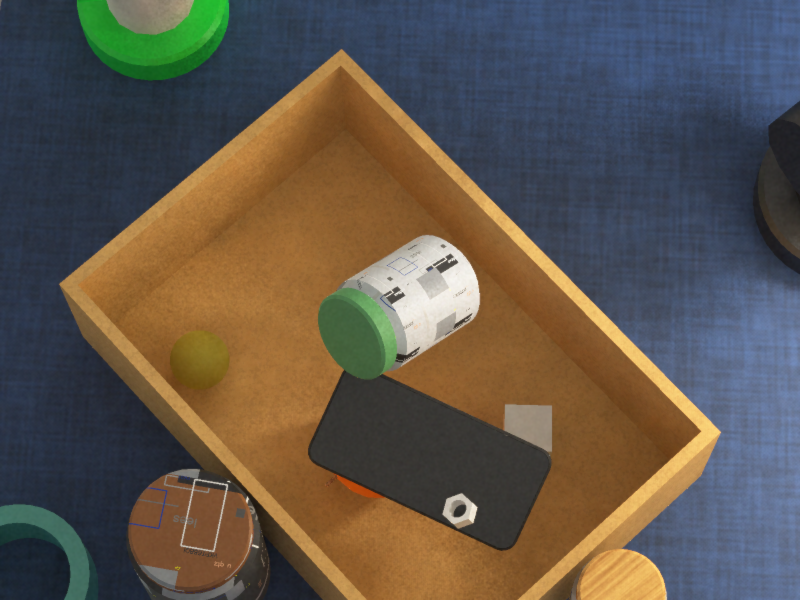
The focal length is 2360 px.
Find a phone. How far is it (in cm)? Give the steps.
Location: (429, 456)
Edges: (326, 408), (533, 505)
Apparent span = sqrt((533 - 326)^2 + (505 - 408)^2) = 229 px
Real span ≈ 15.6 cm
Distance = focal length * real span / apparent span = 2360 * 15.6 / 229 = 160.8 cm
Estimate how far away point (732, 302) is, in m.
1.731
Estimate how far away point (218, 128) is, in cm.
177.7
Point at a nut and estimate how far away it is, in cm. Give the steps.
Location: (452, 507)
Edges: (447, 498), (471, 522)
Apparent span = sqrt((471 - 447)^2 + (522 - 498)^2) = 34 px
Real span ≈ 2.4 cm
Distance = focal length * real span / apparent span = 2360 * 2.4 / 34 = 166.6 cm
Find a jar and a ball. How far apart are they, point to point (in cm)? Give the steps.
Jar: at (399, 307), depth ≈ 156.6 cm
Ball: at (199, 359), depth ≈ 167.4 cm
Offset in the image plane ≈ 14.7 cm
Depth offset = 167.4 - 156.6 = 10.8 cm
Straight-line distance = sqrt(offset in the image plane^2 + depth offset^2) = sqrt(14.7^2 + 10.8^2) = 18.2 cm
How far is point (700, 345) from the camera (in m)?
1.720
